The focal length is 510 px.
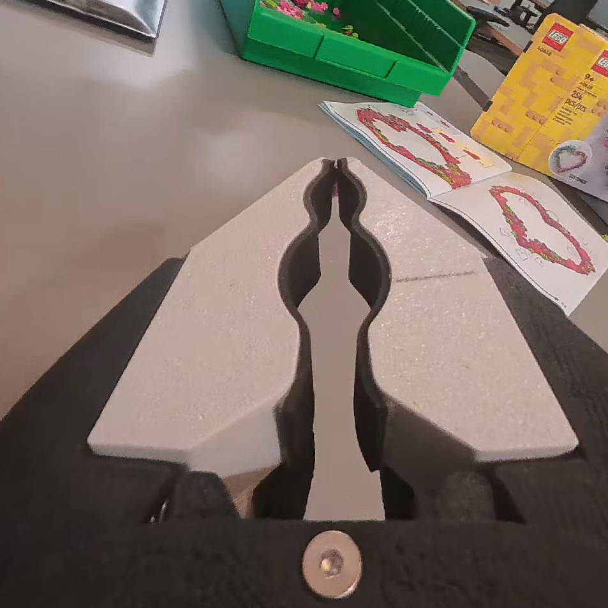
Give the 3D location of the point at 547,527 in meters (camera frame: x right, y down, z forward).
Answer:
(0.027, 0.023, 0.061)

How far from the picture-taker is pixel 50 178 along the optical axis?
237 mm

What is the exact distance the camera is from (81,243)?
0.22 metres

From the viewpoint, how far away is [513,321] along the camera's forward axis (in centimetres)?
8.3

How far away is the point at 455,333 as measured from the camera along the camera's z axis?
81mm

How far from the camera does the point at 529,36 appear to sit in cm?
245.7

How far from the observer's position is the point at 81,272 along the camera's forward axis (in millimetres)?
210

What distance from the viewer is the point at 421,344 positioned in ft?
0.26

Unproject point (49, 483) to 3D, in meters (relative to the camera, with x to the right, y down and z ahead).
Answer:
(-0.030, 0.020, 0.068)

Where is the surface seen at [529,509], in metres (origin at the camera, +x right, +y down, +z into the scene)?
(0.026, 0.022, 0.062)

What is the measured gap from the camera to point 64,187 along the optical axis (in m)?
0.24

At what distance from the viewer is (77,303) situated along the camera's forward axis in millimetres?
201
